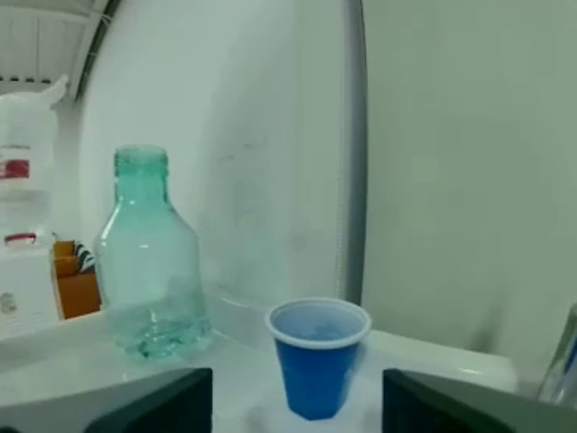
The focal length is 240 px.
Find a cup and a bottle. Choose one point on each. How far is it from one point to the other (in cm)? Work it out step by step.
Cup: pixel (317, 354), depth ≈ 14.2 cm
Bottle: pixel (149, 265), depth ≈ 22.9 cm
Difference in the image plane ≈ 17.2 cm
Depth difference = 22.9 - 14.2 = 8.7 cm
Straight-line distance = sqrt(difference in the image plane^2 + depth difference^2) = sqrt(17.2^2 + 8.7^2) = 19.3 cm
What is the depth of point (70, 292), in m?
1.346
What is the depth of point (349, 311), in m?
0.185
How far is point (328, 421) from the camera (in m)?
0.164
